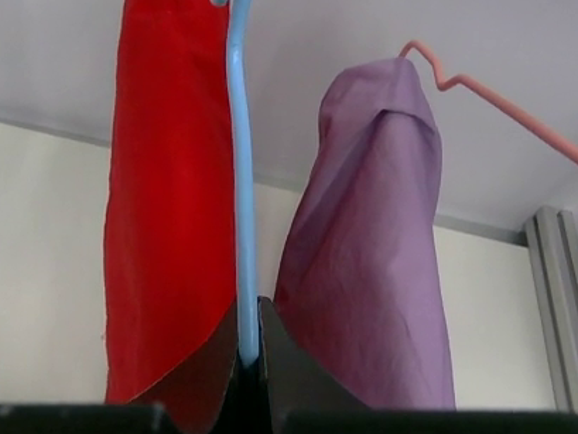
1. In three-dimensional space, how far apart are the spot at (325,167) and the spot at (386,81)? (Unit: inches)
2.6 inches
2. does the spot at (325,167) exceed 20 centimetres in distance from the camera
Yes
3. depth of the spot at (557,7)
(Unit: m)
0.456 metres
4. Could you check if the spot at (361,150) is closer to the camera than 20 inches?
Yes
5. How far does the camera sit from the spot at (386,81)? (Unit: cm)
35.3 centimetres
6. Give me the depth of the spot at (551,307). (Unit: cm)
62.4 centimetres
